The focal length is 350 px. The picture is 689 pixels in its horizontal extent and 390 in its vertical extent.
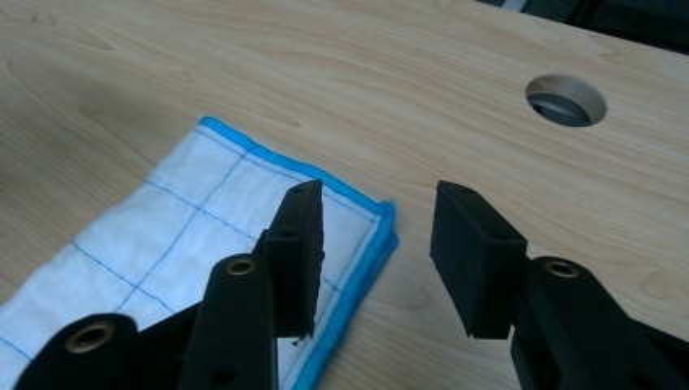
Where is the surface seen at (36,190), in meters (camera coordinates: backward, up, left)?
(-0.204, 0.002, 0.179)

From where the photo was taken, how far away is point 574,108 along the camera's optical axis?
24.8 centimetres

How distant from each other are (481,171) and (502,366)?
102 mm

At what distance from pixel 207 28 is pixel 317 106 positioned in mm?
133

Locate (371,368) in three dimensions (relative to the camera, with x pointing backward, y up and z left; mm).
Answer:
(-149, -73, -12)

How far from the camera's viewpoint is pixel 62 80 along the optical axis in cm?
25.7

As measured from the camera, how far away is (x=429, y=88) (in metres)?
0.240

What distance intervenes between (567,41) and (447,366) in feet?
0.833

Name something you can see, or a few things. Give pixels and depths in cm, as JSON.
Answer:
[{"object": "cloth", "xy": [186, 220], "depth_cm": 17.7}]

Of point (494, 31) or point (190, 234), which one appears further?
point (494, 31)

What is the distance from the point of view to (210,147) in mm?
196

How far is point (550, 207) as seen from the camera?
0.188 metres

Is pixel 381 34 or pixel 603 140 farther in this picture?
pixel 381 34

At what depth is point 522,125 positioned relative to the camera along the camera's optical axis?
0.720ft

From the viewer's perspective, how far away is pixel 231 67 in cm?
25.9

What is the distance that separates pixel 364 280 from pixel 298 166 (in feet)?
0.230

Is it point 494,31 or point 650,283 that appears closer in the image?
point 650,283

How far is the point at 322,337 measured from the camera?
0.490 feet
